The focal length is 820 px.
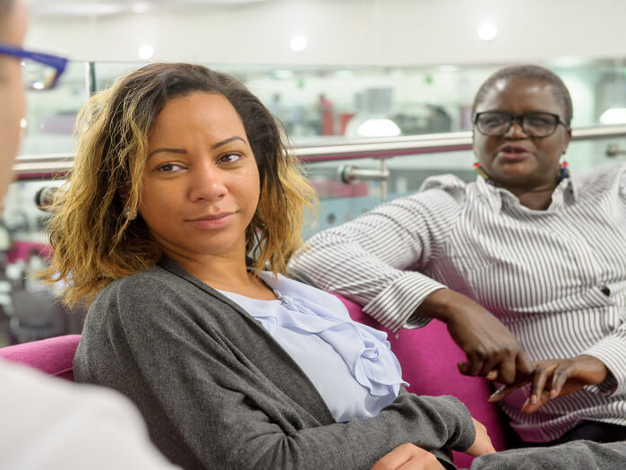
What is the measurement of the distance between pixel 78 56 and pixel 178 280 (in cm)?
880

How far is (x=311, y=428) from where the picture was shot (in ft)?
4.13

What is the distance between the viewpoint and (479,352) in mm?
1640

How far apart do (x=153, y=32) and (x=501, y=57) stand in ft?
14.3

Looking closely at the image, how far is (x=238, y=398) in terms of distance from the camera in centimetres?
116

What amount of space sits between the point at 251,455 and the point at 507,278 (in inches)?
41.0

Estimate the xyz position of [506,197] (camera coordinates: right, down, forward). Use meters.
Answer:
(0.50, -0.10, 2.14)

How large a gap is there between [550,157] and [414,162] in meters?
0.90

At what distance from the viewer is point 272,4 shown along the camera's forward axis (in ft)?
34.9

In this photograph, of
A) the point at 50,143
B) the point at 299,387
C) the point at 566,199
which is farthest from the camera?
the point at 50,143

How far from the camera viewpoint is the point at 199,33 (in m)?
10.1

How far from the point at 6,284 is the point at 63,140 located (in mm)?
1397

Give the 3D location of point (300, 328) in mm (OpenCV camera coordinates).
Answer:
(-22, 161, 1408)

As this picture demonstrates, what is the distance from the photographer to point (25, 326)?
5.23 meters

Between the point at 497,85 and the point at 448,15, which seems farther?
the point at 448,15

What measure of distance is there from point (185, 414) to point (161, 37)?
951cm

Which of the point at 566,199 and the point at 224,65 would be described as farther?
the point at 566,199

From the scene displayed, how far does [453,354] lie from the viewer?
6.48ft

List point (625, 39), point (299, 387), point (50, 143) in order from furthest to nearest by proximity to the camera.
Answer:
point (625, 39) → point (50, 143) → point (299, 387)

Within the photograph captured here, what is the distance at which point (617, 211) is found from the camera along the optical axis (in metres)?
2.18

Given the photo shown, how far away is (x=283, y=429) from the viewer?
1.23 metres

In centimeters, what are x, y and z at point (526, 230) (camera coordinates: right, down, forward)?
(53, -1, 207)

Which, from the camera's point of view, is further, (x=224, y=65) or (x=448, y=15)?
(x=448, y=15)
